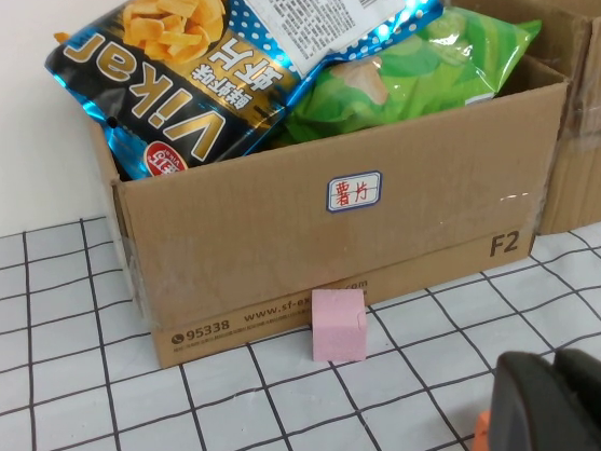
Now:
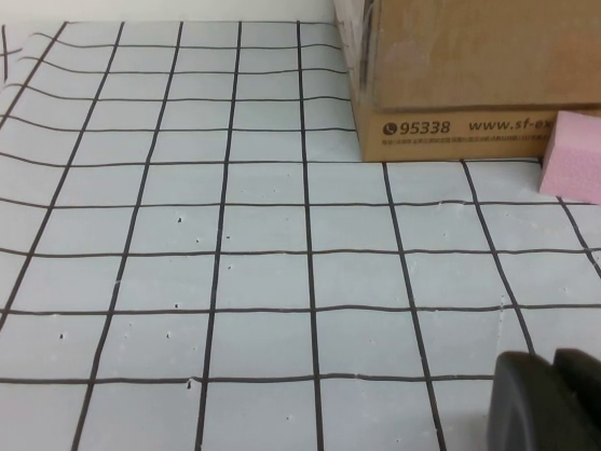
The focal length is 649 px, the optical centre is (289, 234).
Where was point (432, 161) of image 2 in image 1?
[222, 351]
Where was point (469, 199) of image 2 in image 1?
[259, 384]
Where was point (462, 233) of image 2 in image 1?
[257, 423]
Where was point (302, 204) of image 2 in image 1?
[111, 433]
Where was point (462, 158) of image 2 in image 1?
[247, 341]
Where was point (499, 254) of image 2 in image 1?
[289, 437]
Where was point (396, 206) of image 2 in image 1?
[197, 410]
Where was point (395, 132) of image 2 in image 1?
[183, 340]
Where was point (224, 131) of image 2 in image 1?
[25, 367]
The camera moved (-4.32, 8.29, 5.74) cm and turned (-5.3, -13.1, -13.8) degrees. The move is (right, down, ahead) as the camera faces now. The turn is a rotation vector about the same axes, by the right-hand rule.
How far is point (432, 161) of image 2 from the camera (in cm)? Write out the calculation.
Same point in image 1: (222, 351)
Lens distortion: small
Without the rotation = (222, 351) rotated by (5.3, 13.1, 13.8) degrees = (351, 289)
Disparity in y = 289 - 161 = 128 px
Pixels from centre = 289 - 234 = 55 px
Depth = (focal length · move down - pixels from centre · move ahead) / disparity = (649 · 8.29 - 55 · 5.74) / 128 = (5380.21 - 315.7) / 128 = 5064.51 / 128 = 39.6 cm
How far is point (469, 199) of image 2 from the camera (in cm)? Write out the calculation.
Same point in image 1: (259, 384)
Lens distortion: small
Without the rotation = (259, 384) rotated by (5.3, 13.1, 13.8) degrees = (379, 330)
Disparity in y = 330 - 199 = 131 px
Pixels from centre = 330 - 234 = 96 px
Depth = (focal length · move down - pixels from centre · move ahead) / disparity = (649 · 8.29 - 96 · 5.74) / 131 = (5380.21 - 551.04) / 131 = 4829.17 / 131 = 36.9 cm
